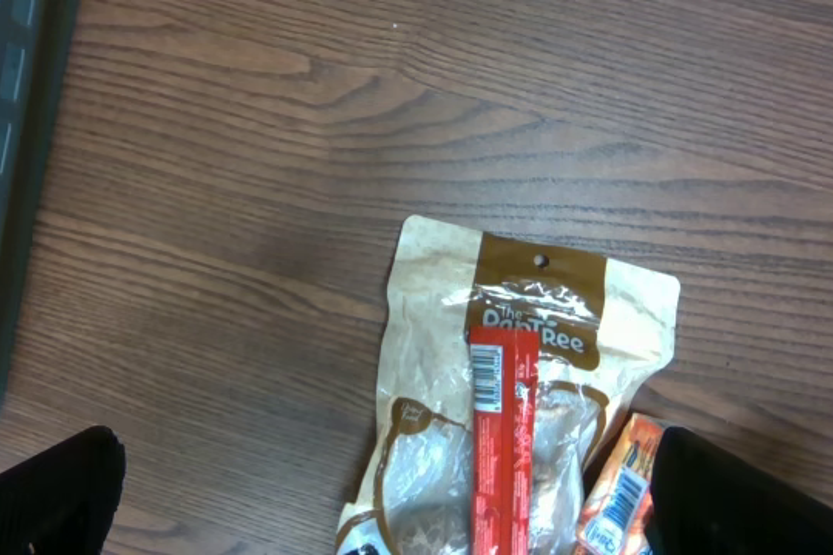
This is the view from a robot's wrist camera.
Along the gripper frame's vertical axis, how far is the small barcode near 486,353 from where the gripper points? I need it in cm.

7.1 cm down.

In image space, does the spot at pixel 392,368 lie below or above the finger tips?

Above.

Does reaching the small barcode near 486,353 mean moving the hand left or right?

Right.

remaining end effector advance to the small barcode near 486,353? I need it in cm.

13.6 cm.

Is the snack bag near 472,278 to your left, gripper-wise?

No.

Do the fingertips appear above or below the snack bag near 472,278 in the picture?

Below.

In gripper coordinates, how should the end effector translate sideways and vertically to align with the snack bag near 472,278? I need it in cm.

5.0 cm right and 4.4 cm down.

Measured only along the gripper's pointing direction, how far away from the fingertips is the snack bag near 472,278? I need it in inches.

6.6 in.

